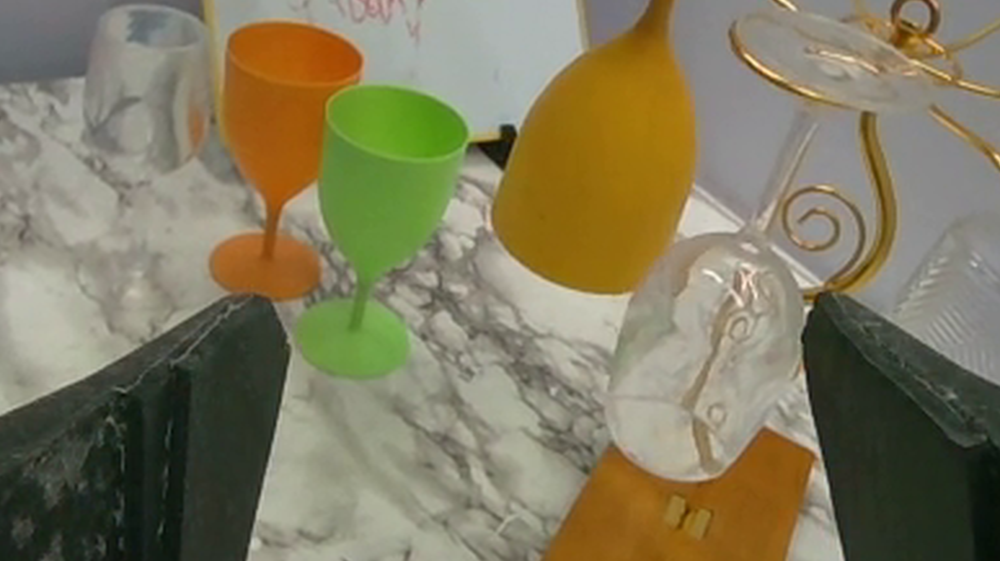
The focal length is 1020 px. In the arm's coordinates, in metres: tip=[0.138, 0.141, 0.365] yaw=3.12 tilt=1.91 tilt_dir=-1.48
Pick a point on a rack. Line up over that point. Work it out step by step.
Rack: at (879, 179)
Going straight down, the gripper lands: below the image
Gap right in the image ≈ 0.171 m
Gap up in the image ≈ 0.279 m
Image right, in the arm's axes = (cos(yaw), sin(yaw)) = (cos(3.12), sin(3.12)) = (-1.000, 0.022)
Image up, in the arm's axes = (-sin(yaw), cos(yaw)) = (-0.022, -1.000)
Move = gap right * image right + gap up * image up = 0.171 * (-1.000, 0.022) + 0.279 * (-0.022, -1.000) = (-0.177, -0.275) m
New position = tip + move = (0.138, 0.141) + (-0.177, -0.275) = (-0.039, -0.134) m
Length of the move = sqrt((-0.177)^2 + (-0.275)^2) = 0.327 m
Lined up already (within 0.02 m)? 0.327 >= 0.02, so no
